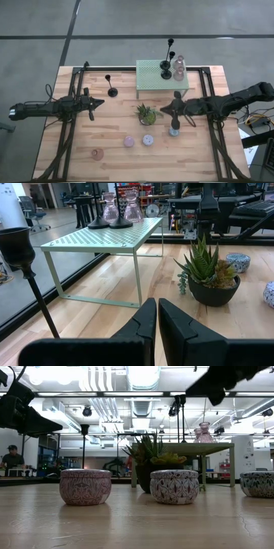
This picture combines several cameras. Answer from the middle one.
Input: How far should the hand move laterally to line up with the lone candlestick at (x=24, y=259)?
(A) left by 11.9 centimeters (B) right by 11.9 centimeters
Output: (A)
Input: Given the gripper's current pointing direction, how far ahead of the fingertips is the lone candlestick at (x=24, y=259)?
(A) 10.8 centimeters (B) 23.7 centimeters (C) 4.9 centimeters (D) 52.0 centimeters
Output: (C)
